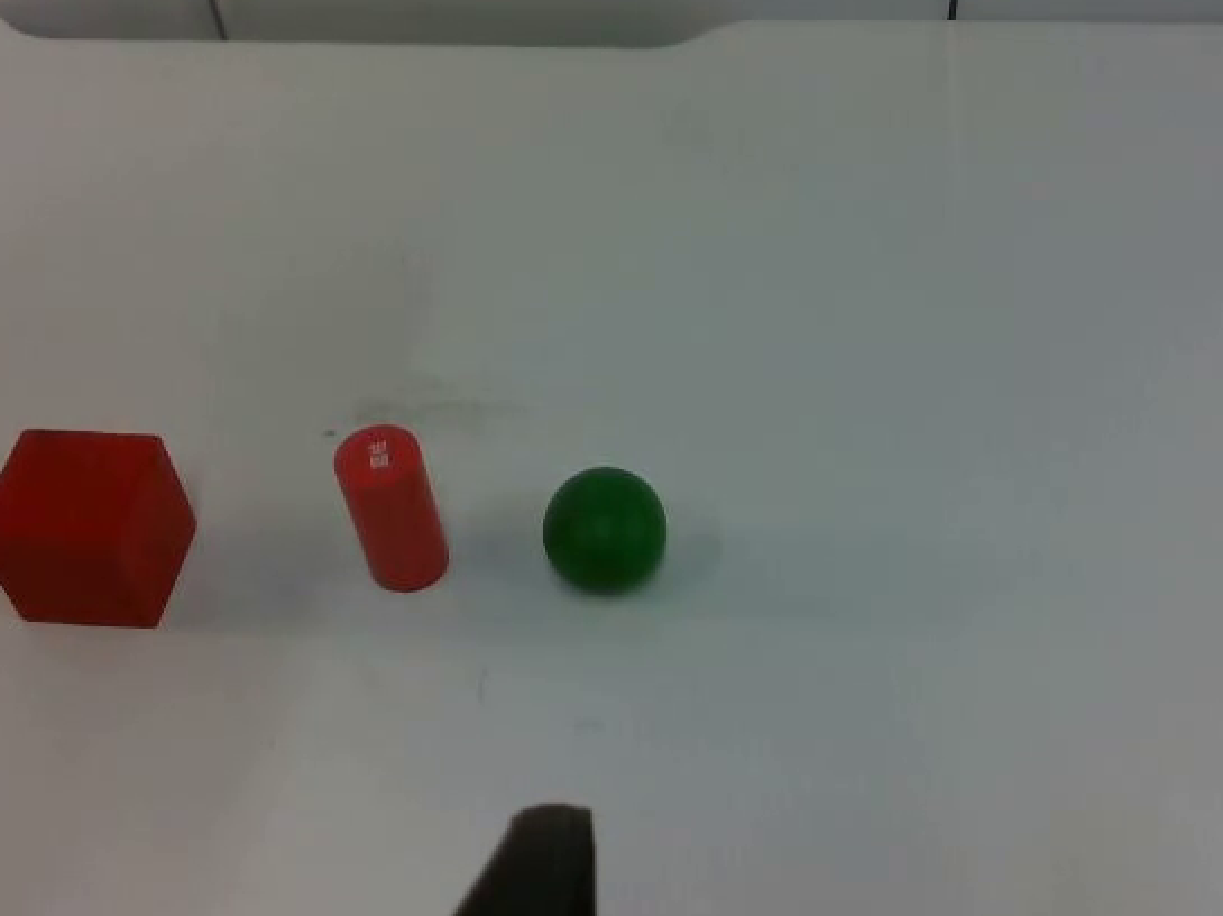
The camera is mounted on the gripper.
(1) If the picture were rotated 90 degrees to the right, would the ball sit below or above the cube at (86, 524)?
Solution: Below.
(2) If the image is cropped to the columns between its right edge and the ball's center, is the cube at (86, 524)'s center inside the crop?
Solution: No.
